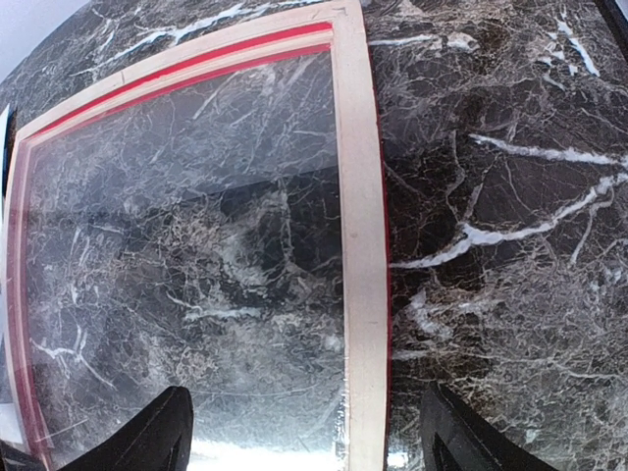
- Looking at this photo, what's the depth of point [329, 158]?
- approximately 0.160 meters
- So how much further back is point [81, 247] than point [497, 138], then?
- approximately 0.076 meters
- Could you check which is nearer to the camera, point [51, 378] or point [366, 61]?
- point [366, 61]
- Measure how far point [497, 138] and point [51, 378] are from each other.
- approximately 0.366 meters
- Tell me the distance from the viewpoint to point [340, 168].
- approximately 0.155 meters
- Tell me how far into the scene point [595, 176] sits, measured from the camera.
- approximately 0.118 meters
